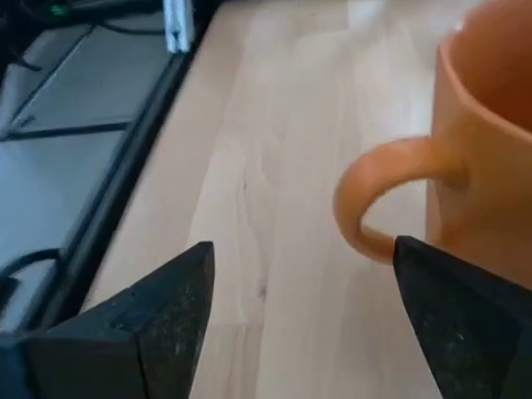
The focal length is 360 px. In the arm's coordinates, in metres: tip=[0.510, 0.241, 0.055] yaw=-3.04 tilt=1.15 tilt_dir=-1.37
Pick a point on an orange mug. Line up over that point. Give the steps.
Orange mug: at (519, 159)
Where the gripper would land: (323, 337)
Offset right in the picture ≈ 0.051 m
Offset up in the picture ≈ -0.004 m
Picture right, in the arm's axes = (cos(yaw), sin(yaw)) = (cos(-3.04), sin(-3.04)) = (-0.995, -0.101)
Picture up, in the arm's axes = (-sin(yaw), cos(yaw)) = (0.101, -0.995)
Move = offset right × picture right + offset up × picture up = 0.051 × (-0.995, -0.101) + (-0.004) × (0.101, -0.995) = (-0.051, -0.001) m
Goal = tip + move = (0.510, 0.241) + (-0.051, -0.001) = (0.459, 0.240) m
Length of the move = √((-0.051)² + (-0.001)²) = 0.051 m
Lined up before the move (within 0.02 m)? 0.051 ≥ 0.02, so no
